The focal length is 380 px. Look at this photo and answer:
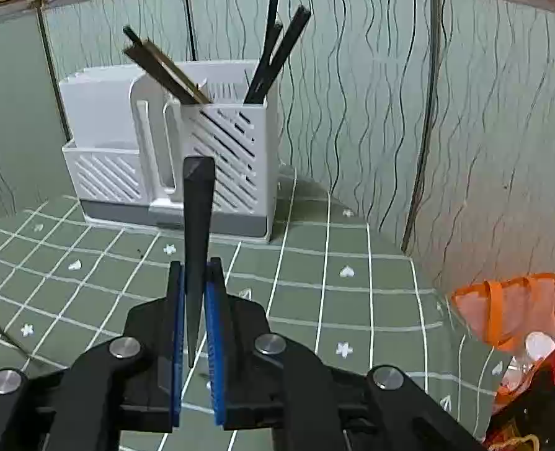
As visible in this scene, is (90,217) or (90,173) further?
(90,217)

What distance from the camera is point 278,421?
7.3 centimetres

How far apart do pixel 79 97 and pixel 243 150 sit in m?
0.198

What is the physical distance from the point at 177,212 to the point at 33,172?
27.64 inches

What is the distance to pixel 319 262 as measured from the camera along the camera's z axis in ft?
1.332

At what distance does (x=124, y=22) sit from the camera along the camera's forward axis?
67.6 centimetres

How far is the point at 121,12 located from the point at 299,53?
0.396 meters

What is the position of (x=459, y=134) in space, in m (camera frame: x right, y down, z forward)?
(0.318, -0.141, 0.588)

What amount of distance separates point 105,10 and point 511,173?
87.8cm

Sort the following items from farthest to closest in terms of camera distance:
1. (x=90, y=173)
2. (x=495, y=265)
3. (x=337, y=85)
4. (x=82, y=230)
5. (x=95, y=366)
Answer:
(x=495, y=265), (x=337, y=85), (x=82, y=230), (x=90, y=173), (x=95, y=366)

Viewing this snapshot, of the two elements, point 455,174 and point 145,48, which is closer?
point 145,48

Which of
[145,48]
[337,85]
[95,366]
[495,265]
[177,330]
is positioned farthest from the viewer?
[495,265]

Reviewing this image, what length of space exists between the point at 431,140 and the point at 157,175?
1.525 feet

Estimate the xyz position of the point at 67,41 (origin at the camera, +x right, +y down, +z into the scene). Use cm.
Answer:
(-49.6, -44.9, 74.6)

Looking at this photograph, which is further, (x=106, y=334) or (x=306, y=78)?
(x=306, y=78)

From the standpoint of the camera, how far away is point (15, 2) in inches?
25.24

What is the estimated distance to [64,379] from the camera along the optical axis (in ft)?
0.211

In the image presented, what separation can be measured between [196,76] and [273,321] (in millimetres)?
270

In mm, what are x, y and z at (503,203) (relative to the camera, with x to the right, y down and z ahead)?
(428, -27, 623)

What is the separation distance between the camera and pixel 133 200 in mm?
414

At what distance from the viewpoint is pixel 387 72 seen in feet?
1.918

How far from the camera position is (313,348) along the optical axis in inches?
12.52

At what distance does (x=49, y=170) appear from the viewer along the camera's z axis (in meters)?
0.911
